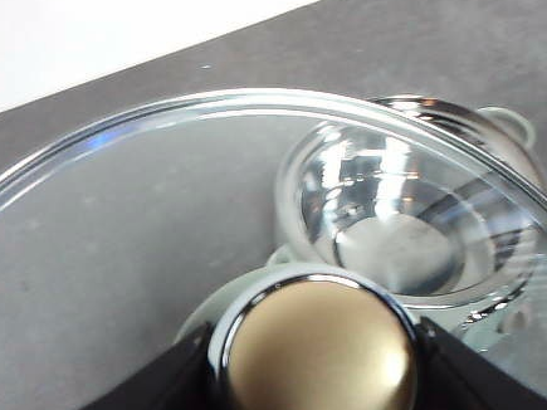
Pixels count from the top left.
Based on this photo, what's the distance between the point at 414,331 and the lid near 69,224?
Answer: They're about 52.8 centimeters apart.
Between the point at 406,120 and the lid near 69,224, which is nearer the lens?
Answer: Should be the point at 406,120.
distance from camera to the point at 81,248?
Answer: It's roughly 59.5 centimeters from the lens.
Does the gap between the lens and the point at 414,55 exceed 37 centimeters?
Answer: Yes.
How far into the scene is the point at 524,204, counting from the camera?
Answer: It's 19.7 centimeters away.
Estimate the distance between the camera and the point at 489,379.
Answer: I'd say 9.5 centimeters.
